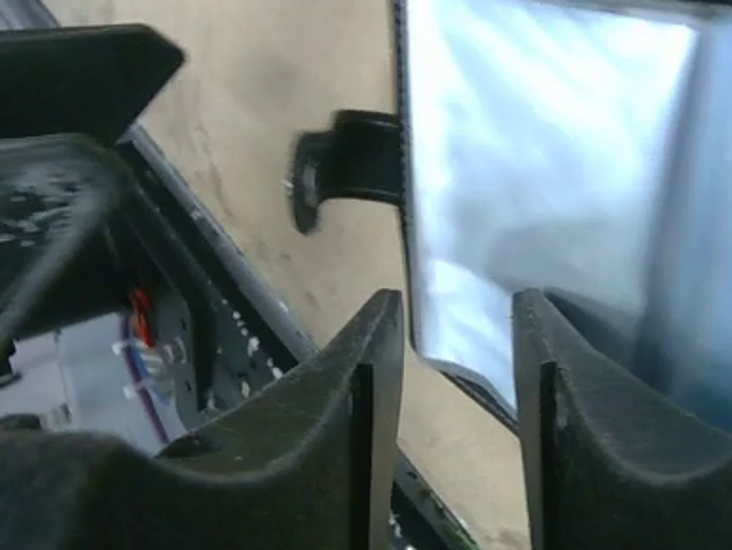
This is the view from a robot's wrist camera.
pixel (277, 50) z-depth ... 21.9 cm
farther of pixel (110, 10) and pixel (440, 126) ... pixel (110, 10)
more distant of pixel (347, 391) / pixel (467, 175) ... pixel (467, 175)
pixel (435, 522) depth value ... 22.9 cm
